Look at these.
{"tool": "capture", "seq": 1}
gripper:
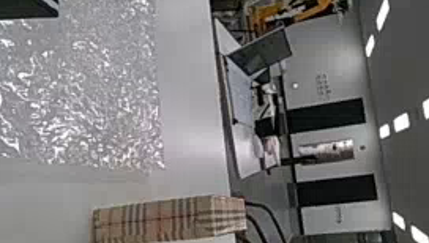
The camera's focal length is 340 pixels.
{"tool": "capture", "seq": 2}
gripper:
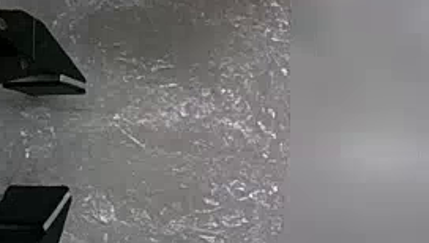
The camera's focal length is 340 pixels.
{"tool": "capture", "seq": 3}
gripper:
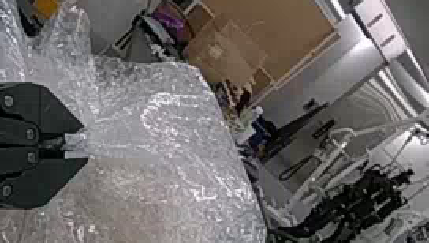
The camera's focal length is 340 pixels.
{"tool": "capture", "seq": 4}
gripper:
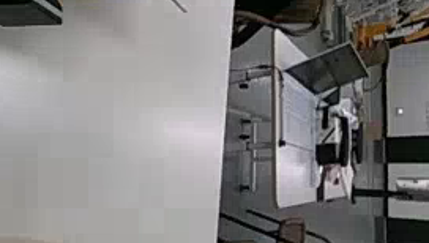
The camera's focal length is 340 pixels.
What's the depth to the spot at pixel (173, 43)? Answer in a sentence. The camera sees the spot at pixel (173, 43) at a depth of 0.50 meters.
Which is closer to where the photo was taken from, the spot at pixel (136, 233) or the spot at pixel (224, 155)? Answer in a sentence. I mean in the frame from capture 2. Of the spot at pixel (224, 155) and the spot at pixel (136, 233), the one nearer the lens is the spot at pixel (136, 233).
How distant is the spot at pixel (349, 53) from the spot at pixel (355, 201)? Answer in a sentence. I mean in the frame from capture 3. From the spot at pixel (355, 201) to the spot at pixel (349, 53) it is 2.88 meters.
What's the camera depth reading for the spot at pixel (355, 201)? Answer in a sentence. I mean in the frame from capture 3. Along the camera's viewing axis, the spot at pixel (355, 201) is 2.85 meters out.
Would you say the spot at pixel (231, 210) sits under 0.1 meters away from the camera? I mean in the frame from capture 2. no
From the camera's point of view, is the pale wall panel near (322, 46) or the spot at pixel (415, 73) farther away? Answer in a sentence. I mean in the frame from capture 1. Out of the spot at pixel (415, 73) and the pale wall panel near (322, 46), the one further from the camera is the pale wall panel near (322, 46).
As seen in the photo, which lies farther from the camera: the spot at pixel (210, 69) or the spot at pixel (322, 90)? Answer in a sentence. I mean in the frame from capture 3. Between the spot at pixel (210, 69) and the spot at pixel (322, 90), the greater distance from the camera belongs to the spot at pixel (322, 90).
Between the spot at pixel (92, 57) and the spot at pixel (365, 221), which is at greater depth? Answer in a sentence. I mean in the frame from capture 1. Seen from the camera, of the spot at pixel (92, 57) and the spot at pixel (365, 221) the further one is the spot at pixel (365, 221).
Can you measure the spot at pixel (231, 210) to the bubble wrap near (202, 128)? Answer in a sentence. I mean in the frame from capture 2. The spot at pixel (231, 210) and the bubble wrap near (202, 128) sit about 0.05 meters from each other.
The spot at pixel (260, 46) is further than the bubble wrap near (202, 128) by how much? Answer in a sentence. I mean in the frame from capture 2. Depth-wise, the spot at pixel (260, 46) exceeds the bubble wrap near (202, 128) by 0.03 meters.
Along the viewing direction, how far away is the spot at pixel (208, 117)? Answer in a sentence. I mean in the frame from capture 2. The range from the camera to the spot at pixel (208, 117) is 0.20 meters.
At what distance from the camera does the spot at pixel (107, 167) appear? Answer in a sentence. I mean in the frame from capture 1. The estimated depth of the spot at pixel (107, 167) from the camera is 0.31 meters.
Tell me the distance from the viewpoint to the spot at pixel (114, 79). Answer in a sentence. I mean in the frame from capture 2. The photo places the spot at pixel (114, 79) at a depth of 0.19 meters.
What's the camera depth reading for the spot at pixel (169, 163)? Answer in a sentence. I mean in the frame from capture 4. The photo places the spot at pixel (169, 163) at a depth of 0.48 meters.
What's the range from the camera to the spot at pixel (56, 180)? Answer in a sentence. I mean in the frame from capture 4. The z-distance from the camera to the spot at pixel (56, 180) is 0.33 meters.
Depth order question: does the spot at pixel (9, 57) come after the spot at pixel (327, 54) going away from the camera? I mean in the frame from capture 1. no
